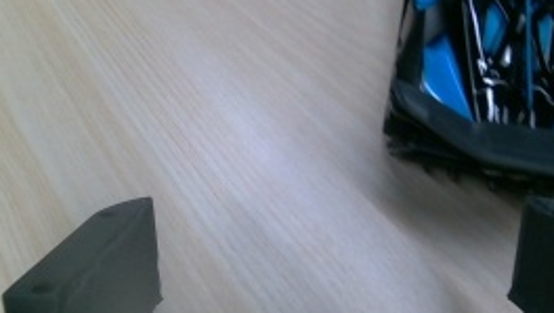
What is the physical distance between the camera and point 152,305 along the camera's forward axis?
0.095m

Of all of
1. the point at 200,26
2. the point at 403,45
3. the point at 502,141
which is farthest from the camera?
the point at 200,26

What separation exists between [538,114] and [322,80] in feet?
0.236

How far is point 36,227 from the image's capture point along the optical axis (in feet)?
0.464

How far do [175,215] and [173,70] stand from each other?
0.060 meters

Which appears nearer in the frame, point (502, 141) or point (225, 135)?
point (502, 141)

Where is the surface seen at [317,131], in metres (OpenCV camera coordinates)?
(0.014, -0.008, 0.153)

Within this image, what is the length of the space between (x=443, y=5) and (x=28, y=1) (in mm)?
167

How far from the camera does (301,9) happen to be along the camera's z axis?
185 mm

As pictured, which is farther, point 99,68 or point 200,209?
point 99,68

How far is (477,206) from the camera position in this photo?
0.134 m

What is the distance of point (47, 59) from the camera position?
0.181m

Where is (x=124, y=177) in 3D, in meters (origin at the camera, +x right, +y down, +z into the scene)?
(-0.049, 0.007, 0.149)

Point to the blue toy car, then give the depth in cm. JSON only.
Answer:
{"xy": [521, 57], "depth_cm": 12.5}

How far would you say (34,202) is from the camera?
146mm

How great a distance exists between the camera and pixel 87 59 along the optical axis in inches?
7.05

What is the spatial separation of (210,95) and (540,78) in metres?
0.104

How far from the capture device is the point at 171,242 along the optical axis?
0.444 ft
